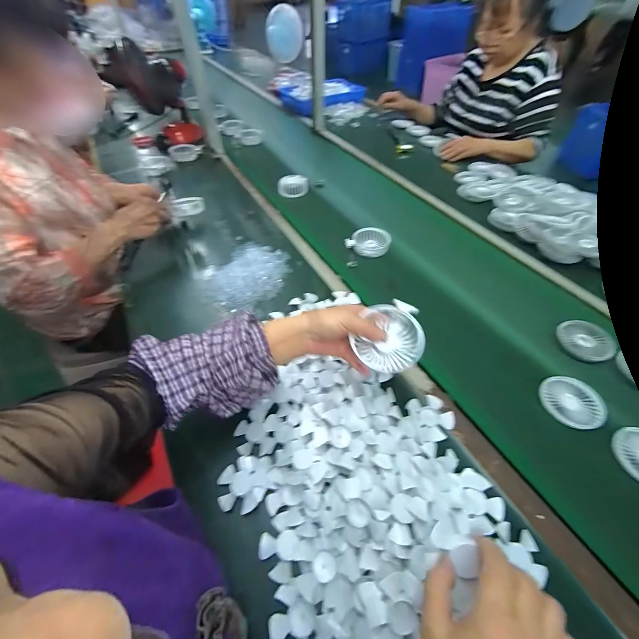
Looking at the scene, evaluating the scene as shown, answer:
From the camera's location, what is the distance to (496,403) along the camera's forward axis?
0.524 meters

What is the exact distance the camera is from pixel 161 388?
0.339 metres

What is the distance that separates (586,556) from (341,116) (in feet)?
5.335

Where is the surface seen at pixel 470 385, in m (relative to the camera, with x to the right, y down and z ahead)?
(0.280, 0.122, 0.557)

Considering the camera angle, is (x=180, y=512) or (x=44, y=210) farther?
(x=44, y=210)

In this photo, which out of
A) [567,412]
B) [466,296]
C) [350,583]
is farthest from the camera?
[466,296]

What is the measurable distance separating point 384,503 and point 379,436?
0.275ft

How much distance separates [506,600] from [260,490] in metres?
0.299

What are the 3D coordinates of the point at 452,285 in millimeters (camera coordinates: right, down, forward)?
(308, -80, 701)

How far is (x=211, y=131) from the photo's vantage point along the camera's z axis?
1332 mm

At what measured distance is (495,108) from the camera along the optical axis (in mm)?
1178

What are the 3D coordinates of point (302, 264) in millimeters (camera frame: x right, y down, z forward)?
(-41, -134, 736)

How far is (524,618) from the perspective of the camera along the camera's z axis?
0.213 meters

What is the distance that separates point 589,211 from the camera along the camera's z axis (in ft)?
2.564

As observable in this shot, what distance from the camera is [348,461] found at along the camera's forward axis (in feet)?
1.343

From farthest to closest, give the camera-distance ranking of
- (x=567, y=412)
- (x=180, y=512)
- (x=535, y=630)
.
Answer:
(x=567, y=412) → (x=180, y=512) → (x=535, y=630)

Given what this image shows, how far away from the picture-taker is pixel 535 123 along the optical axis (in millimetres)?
1130

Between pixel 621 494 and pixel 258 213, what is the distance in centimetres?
93.6

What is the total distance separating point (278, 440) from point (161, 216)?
591 mm

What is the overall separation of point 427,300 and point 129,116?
5.794ft

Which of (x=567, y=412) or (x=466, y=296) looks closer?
(x=567, y=412)

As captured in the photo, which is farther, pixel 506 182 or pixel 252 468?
pixel 506 182

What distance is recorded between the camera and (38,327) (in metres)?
0.722
